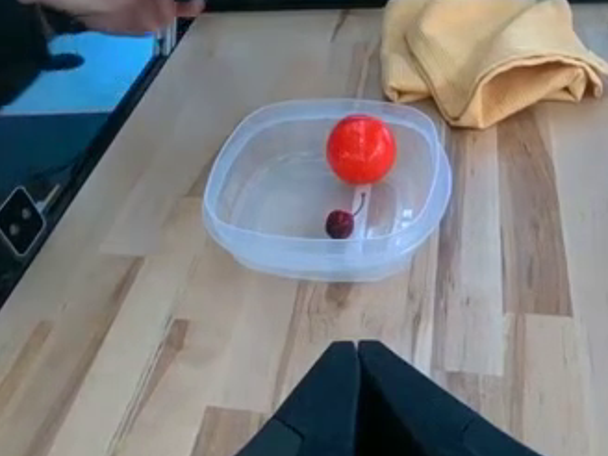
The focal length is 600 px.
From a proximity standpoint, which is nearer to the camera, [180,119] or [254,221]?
[254,221]

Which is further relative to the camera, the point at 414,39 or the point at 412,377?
the point at 414,39

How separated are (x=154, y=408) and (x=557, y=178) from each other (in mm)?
357

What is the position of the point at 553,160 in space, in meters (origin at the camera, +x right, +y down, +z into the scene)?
(0.209, -0.056, 0.508)

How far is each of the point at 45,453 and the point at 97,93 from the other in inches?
15.83

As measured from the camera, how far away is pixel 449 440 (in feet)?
0.219

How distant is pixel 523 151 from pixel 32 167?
436mm

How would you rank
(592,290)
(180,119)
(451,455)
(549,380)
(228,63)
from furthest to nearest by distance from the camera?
(228,63) → (180,119) → (592,290) → (549,380) → (451,455)

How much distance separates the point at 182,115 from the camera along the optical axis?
2.028ft

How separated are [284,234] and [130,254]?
0.123 m

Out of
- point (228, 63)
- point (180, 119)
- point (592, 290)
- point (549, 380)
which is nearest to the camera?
point (549, 380)

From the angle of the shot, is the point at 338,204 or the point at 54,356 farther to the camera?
the point at 338,204

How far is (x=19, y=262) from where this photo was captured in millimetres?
469

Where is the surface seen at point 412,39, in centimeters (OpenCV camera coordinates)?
(11.1, -19.1, 62.7)

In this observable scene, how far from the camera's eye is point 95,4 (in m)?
0.361

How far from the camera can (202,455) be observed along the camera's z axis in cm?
34.5

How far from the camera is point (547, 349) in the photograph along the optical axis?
14.72 inches

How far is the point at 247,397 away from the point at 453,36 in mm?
422

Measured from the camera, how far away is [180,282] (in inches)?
17.65

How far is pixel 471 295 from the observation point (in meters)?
0.412

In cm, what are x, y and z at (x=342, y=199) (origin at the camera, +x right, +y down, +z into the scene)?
(3.1, -2.3, 49.6)

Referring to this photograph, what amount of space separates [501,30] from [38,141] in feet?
1.508

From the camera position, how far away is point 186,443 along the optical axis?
351 mm
